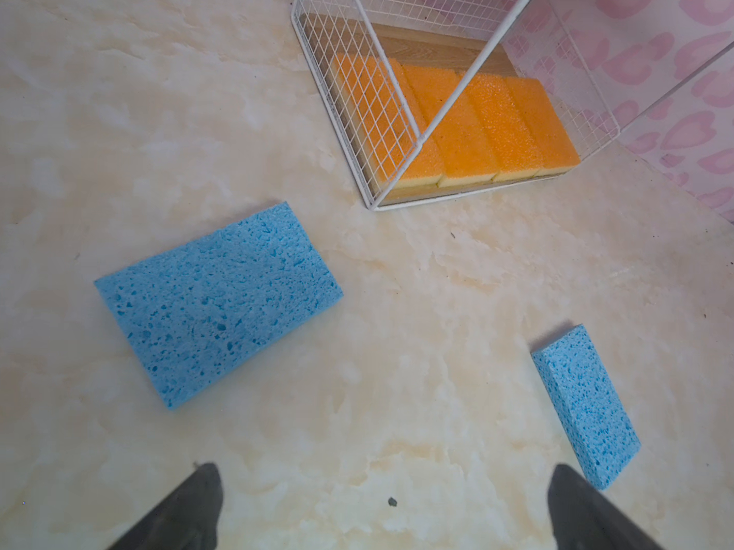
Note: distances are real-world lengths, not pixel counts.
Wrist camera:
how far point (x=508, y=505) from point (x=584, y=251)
293mm
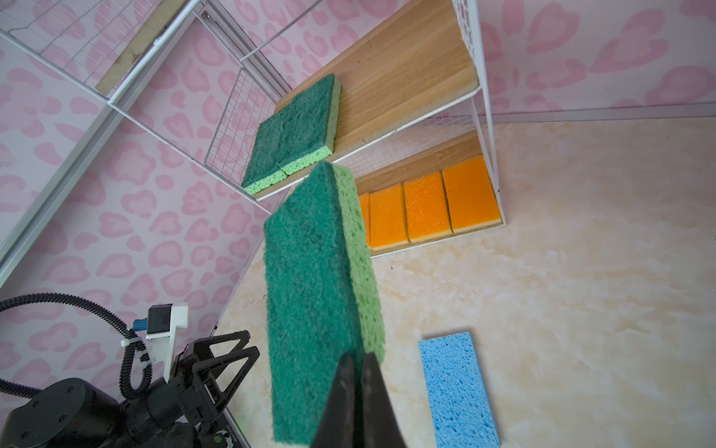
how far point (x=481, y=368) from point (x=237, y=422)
490mm
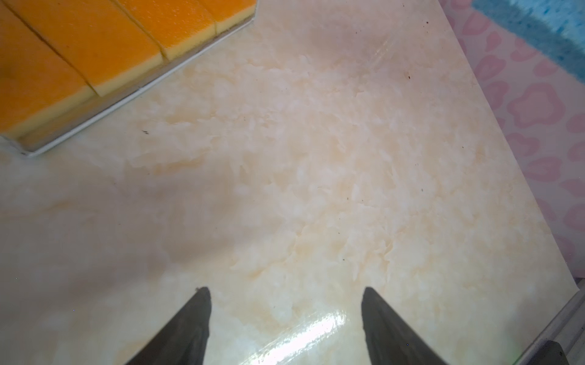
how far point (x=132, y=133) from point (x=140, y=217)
83mm
